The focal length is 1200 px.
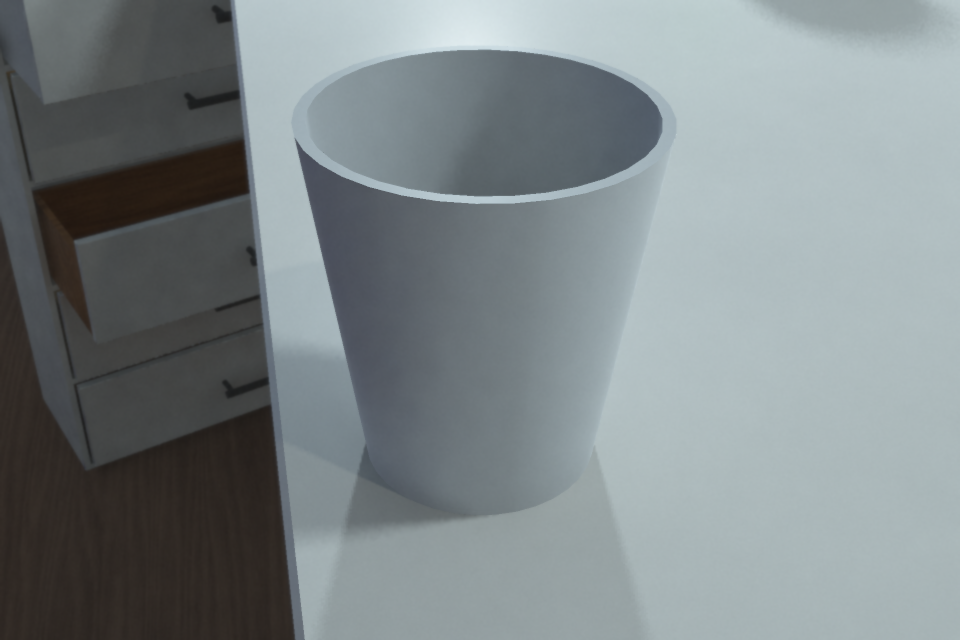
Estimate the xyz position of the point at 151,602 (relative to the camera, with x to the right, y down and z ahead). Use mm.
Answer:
(-393, 338, 1441)

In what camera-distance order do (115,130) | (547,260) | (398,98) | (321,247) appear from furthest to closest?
(115,130)
(398,98)
(321,247)
(547,260)

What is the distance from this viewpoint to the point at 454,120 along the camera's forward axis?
30.2 centimetres

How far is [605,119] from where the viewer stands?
288 millimetres

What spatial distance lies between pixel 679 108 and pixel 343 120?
0.24 m

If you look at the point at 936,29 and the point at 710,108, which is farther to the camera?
the point at 936,29

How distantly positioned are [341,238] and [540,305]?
44mm

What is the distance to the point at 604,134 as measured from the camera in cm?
29.0

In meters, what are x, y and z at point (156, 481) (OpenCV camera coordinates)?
(-0.436, 0.218, 1.623)

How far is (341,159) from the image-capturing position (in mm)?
284

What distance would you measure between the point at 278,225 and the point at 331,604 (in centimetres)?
17.4

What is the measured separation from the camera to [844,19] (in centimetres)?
58.4

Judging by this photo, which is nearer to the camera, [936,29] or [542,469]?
[542,469]

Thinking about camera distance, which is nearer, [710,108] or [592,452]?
[592,452]

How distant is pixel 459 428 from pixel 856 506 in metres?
0.10

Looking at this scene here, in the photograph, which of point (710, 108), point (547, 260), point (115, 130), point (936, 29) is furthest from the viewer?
point (115, 130)

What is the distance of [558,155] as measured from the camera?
11.86 inches

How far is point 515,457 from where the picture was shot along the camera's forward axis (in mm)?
276

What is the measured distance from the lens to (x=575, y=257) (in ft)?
0.80

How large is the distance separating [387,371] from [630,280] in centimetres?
5.7

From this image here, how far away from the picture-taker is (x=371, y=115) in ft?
0.95

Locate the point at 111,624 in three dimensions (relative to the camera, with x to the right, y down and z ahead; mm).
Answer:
(-432, 357, 1411)
